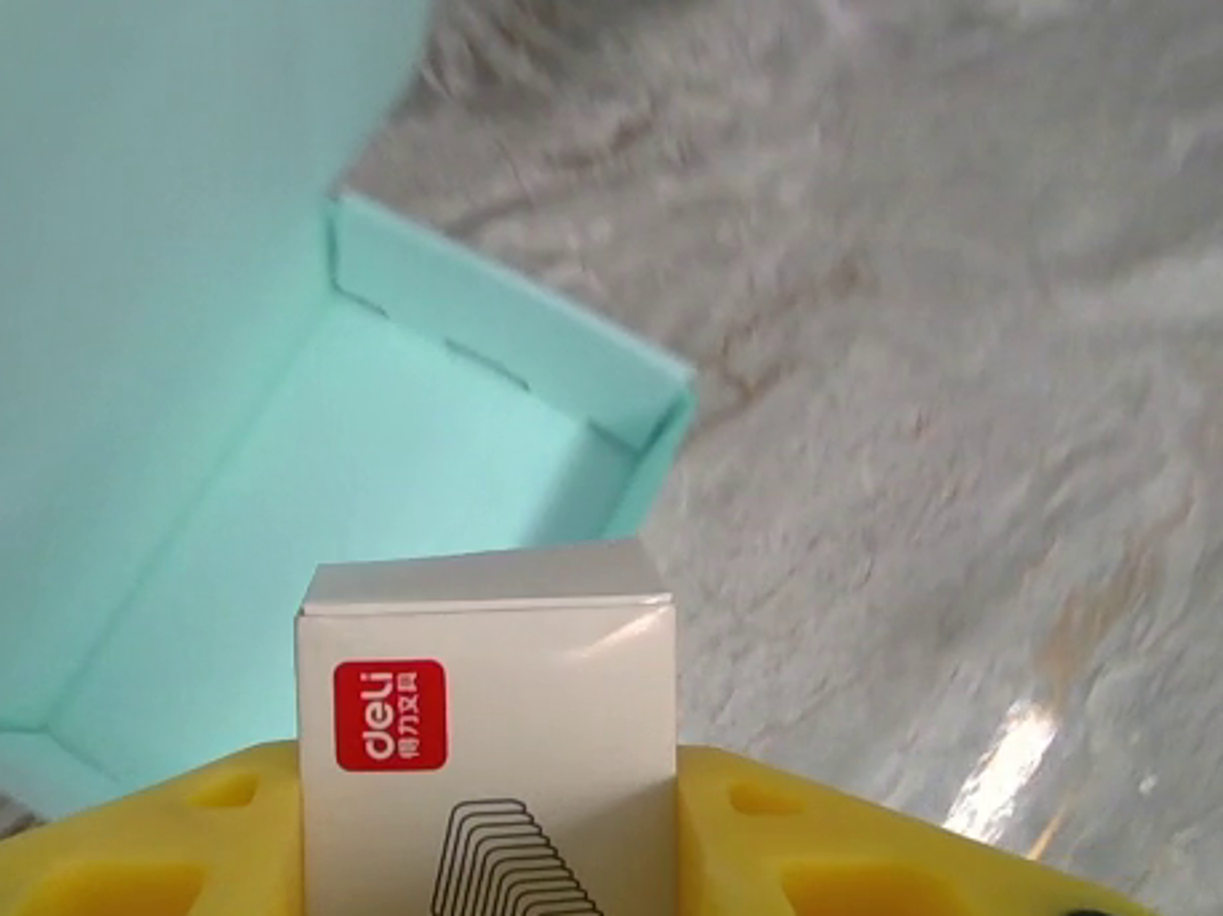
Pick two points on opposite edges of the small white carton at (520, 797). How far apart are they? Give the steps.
Real span ≈ 2.8 cm
Opposite edges: (303, 797), (671, 797)
Apparent span = 671 - 303 = 368 px
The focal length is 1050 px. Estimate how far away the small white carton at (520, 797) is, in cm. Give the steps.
Distance = focal length * real span / apparent span = 1050 * 2.8 / 368 = 8.0 cm
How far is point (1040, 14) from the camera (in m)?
0.354
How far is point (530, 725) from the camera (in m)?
0.079
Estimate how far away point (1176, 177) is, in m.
0.333
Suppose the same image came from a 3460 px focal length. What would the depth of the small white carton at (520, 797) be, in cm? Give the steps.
Distance = focal length * real span / apparent span = 3460 * 2.8 / 368 = 26.3 cm
